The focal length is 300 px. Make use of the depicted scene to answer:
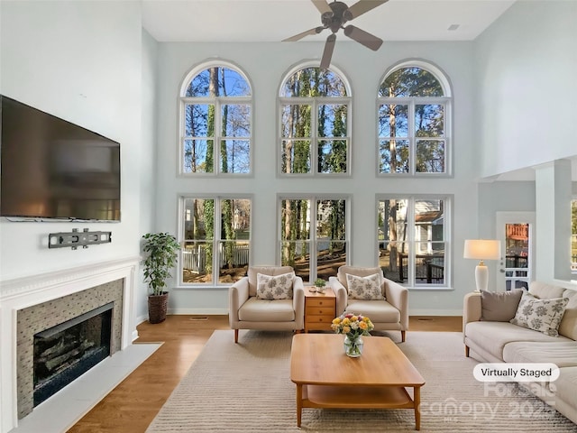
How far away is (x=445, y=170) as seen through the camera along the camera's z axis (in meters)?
5.40

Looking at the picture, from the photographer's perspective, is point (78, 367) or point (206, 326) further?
point (206, 326)

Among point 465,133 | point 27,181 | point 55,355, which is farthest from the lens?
point 465,133

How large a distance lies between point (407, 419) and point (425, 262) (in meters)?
3.48

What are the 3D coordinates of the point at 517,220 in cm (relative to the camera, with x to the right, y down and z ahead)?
(393, 7, 521)

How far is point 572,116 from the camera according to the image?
3385 mm

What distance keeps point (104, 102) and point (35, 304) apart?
2270 millimetres

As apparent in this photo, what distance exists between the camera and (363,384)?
2.24 metres

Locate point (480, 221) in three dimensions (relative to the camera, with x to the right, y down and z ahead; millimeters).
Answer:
(3332, 86, 5266)

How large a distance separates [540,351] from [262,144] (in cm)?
455

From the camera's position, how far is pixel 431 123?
18.1ft

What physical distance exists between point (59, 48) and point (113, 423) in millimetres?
3318

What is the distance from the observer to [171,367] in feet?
11.0

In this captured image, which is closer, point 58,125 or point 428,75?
point 58,125

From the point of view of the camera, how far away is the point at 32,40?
98.7 inches

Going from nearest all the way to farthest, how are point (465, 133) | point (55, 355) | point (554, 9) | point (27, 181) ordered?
point (27, 181)
point (55, 355)
point (554, 9)
point (465, 133)

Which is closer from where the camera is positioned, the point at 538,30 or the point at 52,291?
the point at 52,291

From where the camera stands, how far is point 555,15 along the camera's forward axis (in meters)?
3.62

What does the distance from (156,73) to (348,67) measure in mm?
3410

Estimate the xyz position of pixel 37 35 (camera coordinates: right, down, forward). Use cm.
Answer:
(-213, -153, 257)

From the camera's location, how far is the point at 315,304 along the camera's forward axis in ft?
13.4

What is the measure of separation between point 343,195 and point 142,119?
3.56 metres

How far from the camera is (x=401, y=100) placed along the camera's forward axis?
18.0 feet
